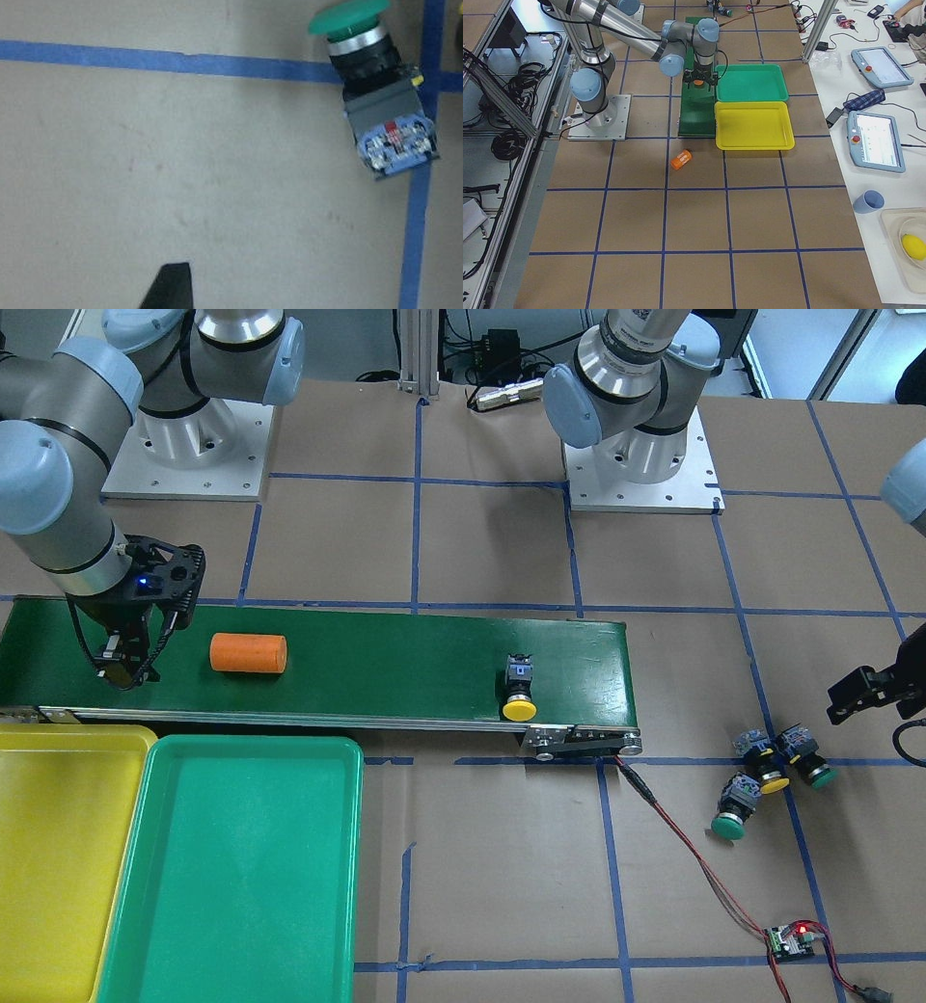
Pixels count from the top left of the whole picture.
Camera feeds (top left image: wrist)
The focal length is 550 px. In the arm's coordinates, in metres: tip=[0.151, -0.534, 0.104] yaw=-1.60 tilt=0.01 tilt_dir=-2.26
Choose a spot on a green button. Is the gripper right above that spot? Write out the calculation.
Green button: at (376, 86)
Going straight down, the gripper lands at: (337, 160)
Offset right in the picture: about 0.017 m
Offset up in the picture: about 0.042 m
Picture right, in the arm's axes = (cos(yaw), sin(yaw)) = (cos(-1.60), sin(-1.60)) = (-0.029, -1.000)
Picture up, in the arm's axes = (-sin(yaw), cos(yaw)) = (1.000, -0.029)
Move = offset right * picture right + offset up * picture up = 0.017 * (-0.029, -1.000) + 0.042 * (1.000, -0.029) = (0.042, -0.018) m
New position = tip + move = (0.151, -0.534) + (0.042, -0.018) = (0.193, -0.552) m
Distance to move = sqrt(0.042^2 + (-0.018)^2) = 0.046 m
Lined up (within 0.02 m)? 0.046 >= 0.02, so no
